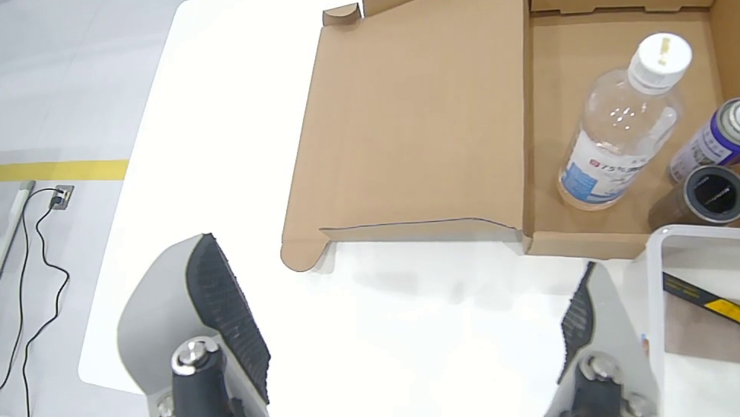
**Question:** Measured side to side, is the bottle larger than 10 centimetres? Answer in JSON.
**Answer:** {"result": false}

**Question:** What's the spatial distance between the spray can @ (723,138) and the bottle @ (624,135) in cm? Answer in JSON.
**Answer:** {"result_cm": 10.6}

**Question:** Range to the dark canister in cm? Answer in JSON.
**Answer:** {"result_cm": 29.5}

